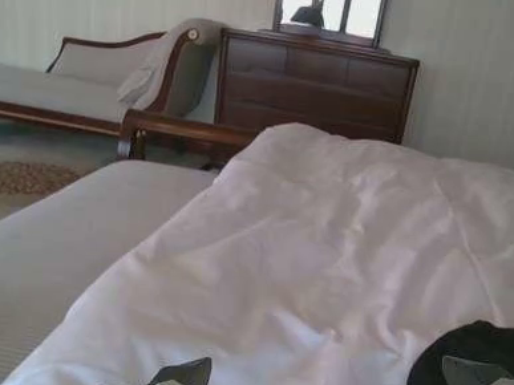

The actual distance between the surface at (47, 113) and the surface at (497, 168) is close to 2.52m.
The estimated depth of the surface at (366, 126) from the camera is 3.10m.
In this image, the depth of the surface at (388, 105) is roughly 3.06m.
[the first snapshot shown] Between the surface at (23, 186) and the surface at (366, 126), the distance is 1.87m.
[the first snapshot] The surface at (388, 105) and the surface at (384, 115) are 0.06m apart.
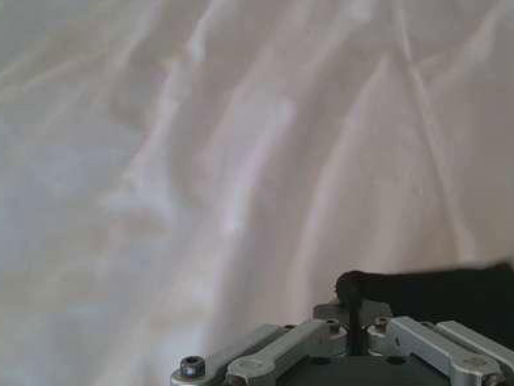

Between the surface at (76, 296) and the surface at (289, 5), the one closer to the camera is the surface at (76, 296).
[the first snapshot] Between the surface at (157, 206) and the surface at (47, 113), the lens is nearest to the surface at (157, 206).
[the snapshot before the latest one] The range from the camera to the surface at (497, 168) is 1.55m.
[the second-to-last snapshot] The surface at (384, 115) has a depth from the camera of 3.07m.
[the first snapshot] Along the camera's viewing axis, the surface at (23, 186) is 2.67m out.
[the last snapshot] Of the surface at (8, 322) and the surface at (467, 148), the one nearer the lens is the surface at (8, 322).
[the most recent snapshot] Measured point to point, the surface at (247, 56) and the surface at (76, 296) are 0.25m apart.
